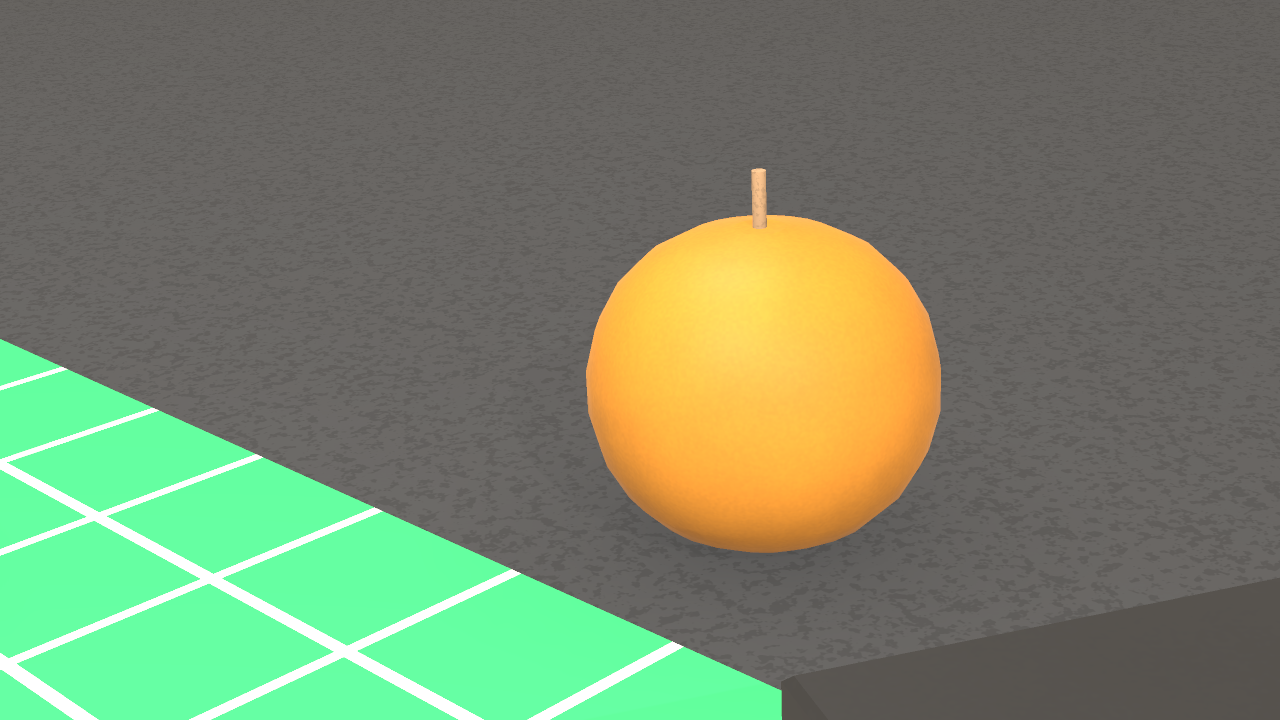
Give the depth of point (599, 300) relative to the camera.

18.9 inches.

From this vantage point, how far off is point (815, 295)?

12.4 inches.

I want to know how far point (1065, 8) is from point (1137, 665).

27.4 inches.

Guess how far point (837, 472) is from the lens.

12.5 inches.

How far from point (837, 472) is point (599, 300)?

6.7 inches.

